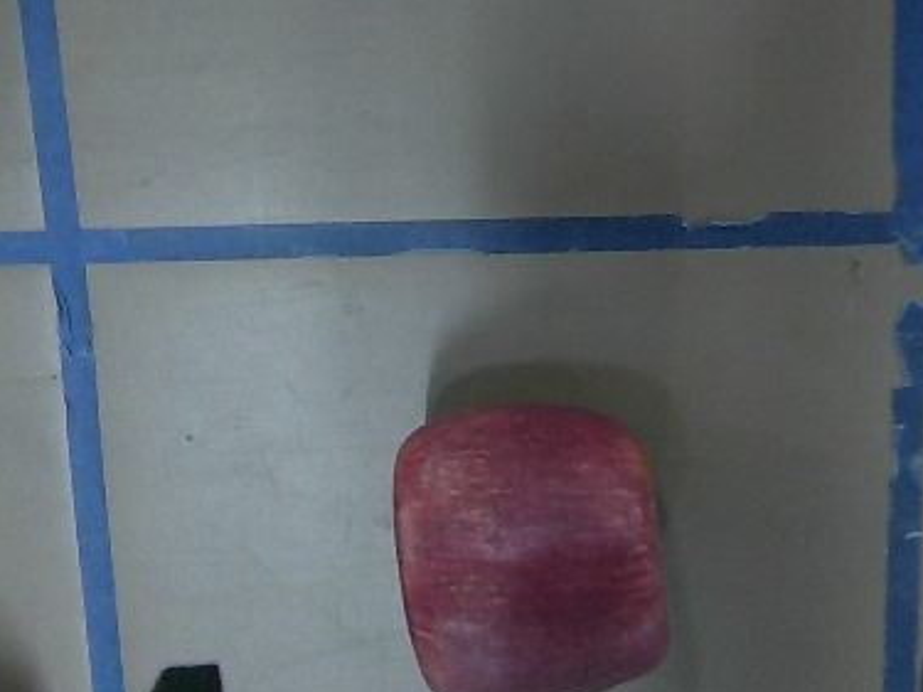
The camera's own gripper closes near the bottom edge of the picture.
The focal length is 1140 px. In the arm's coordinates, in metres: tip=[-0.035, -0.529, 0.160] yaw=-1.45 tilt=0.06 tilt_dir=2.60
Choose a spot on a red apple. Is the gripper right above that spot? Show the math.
Red apple: at (527, 540)
Where the gripper would land: (546, 422)
Error right in the image ~ -0.006 m
Error up in the image ~ -0.021 m
Image right, in the arm's axes = (cos(yaw), sin(yaw)) = (cos(-1.45), sin(-1.45)) = (0.121, -0.993)
Image up, in the arm's axes = (-sin(yaw), cos(yaw)) = (0.993, 0.121)
Move = error right * image right + error up * image up = -0.006 * (0.121, -0.993) + (-0.021) * (0.993, 0.121) = (-0.022, 0.003) m
Target = tip + move = (-0.035, -0.529) + (-0.022, 0.003) = (-0.057, -0.526) m
Length of the move = sqrt((-0.022)**2 + 0.003**2) = 0.022 m
Lined up (within 0.02 m)? 0.022 >= 0.02, so no
